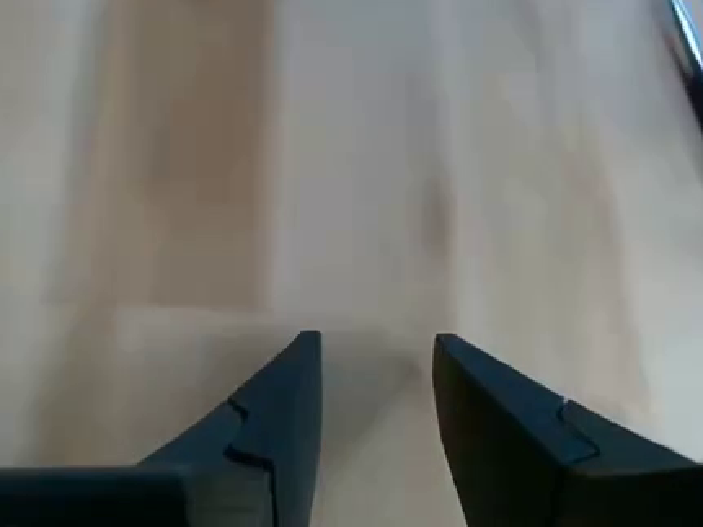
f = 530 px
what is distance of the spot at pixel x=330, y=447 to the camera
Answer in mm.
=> 102
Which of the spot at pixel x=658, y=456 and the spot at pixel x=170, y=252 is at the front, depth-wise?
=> spot at pixel x=658, y=456
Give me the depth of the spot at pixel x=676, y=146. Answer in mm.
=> 139
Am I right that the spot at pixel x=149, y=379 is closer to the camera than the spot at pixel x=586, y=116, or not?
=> yes
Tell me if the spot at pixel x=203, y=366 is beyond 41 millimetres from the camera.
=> yes
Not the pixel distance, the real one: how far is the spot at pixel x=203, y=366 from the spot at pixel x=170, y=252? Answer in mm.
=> 24
